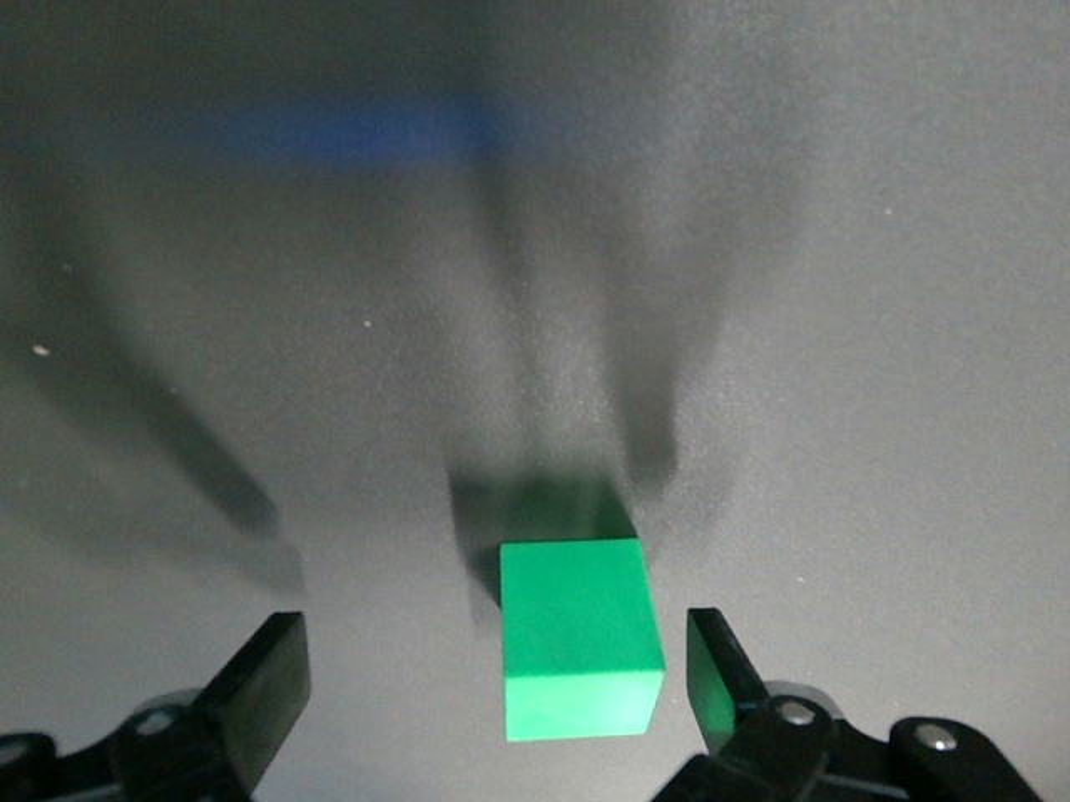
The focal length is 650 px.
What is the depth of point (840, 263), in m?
0.109
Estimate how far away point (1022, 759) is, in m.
0.291
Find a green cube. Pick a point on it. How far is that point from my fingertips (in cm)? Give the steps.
Where the fingertips would meet: at (499, 653), depth ≈ 16.4 cm
Green cube: at (577, 632), depth ≈ 14.4 cm
Ahead = object depth − fingertip depth = 14.4 − 16.4 = -2.0 cm
Right of the fingertips ≈ 1.9 cm
Down from the fingertips ≈ -1.2 cm
Straight-line distance = √(ahead² + right² + down²) = √((-2.0)² + 1.9² + (-1.2)²) = 3.0 cm
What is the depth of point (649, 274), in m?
0.109
